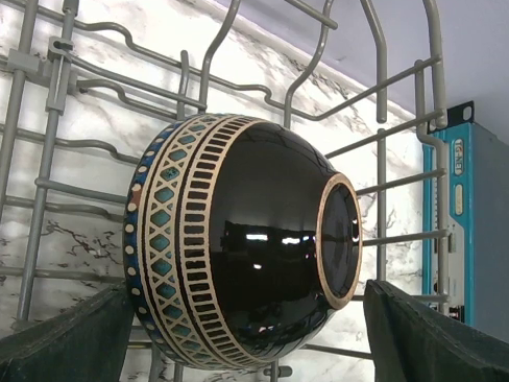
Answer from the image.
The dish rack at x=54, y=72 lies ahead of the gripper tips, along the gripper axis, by 89 mm.
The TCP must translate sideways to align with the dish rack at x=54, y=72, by 88 mm to the left.
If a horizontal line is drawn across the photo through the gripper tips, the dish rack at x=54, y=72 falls above it.
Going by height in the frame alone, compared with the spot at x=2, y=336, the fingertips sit higher.
